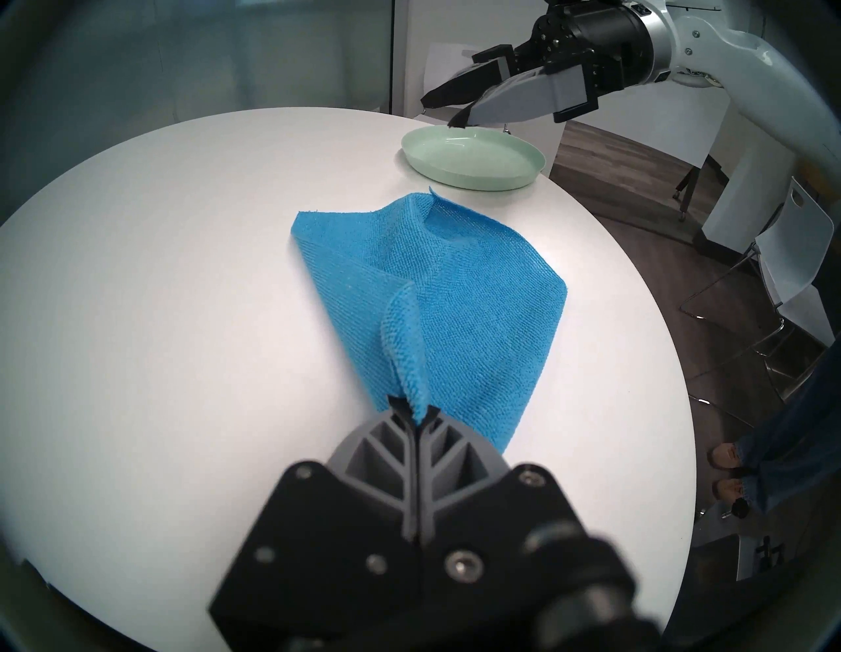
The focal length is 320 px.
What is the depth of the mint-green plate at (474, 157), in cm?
40.3
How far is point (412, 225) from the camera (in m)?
0.249
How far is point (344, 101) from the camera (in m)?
1.324
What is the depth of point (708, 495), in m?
0.812
